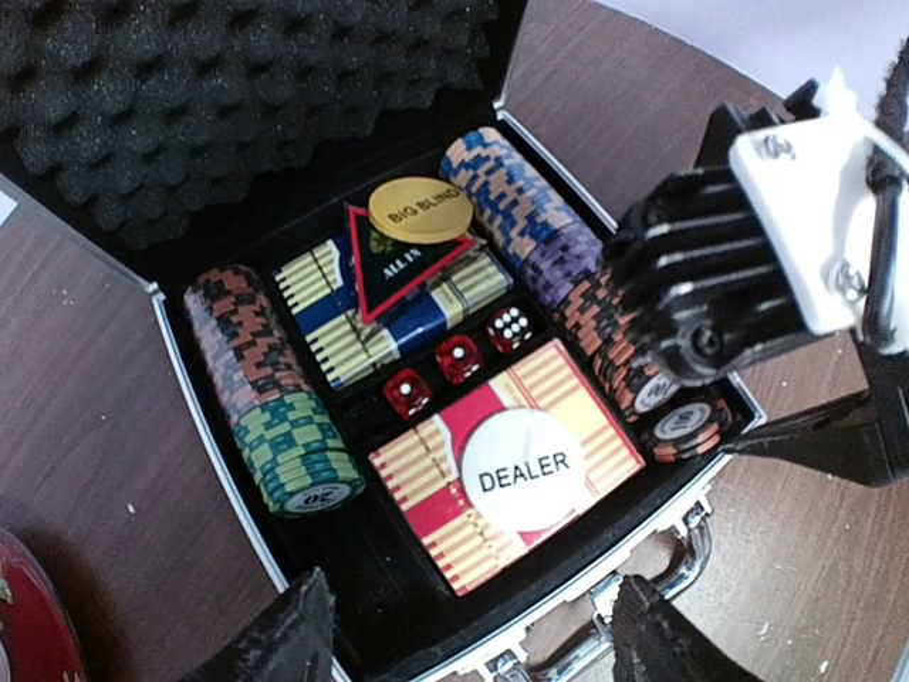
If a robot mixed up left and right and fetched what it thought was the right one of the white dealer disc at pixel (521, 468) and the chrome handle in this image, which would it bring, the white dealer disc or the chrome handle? The white dealer disc
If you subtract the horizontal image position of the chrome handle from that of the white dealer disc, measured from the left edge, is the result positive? No
